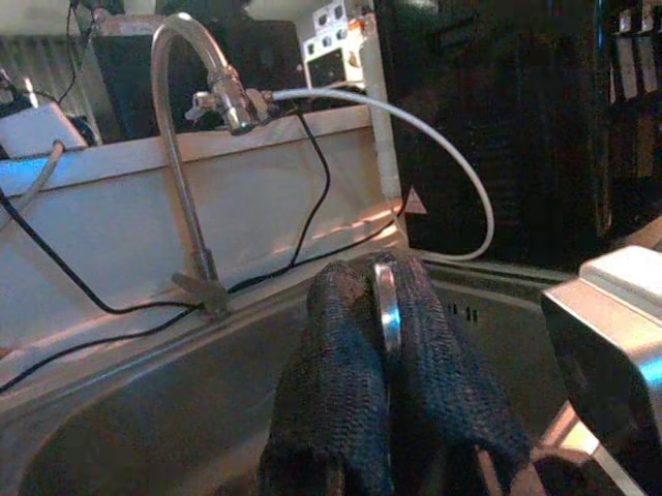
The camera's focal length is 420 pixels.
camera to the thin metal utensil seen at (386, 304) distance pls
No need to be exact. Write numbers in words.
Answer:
seven centimetres
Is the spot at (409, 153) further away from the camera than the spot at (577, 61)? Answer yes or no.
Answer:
yes
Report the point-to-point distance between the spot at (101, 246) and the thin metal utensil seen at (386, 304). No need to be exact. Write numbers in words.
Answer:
fifty centimetres
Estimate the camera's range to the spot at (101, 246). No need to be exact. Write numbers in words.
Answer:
forty-nine centimetres
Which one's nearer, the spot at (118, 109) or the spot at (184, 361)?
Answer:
the spot at (184, 361)
